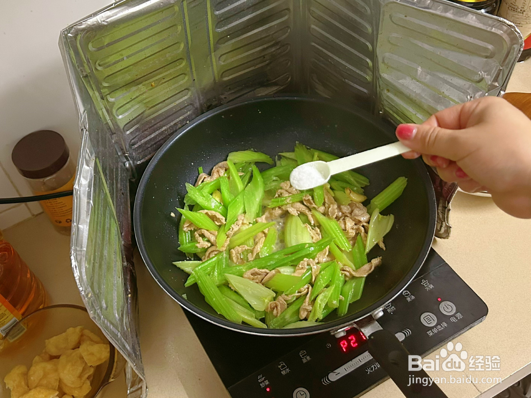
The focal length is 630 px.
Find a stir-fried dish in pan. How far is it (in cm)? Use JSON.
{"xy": [280, 238], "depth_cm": 67.6}
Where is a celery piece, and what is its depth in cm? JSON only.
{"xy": [254, 196], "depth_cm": 69.2}
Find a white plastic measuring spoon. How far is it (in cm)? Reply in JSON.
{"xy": [340, 165], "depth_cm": 56.8}
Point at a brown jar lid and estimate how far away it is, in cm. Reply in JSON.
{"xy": [40, 154], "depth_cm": 61.4}
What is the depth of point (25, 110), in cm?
62.3
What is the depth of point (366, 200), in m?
0.69
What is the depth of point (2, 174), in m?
0.65
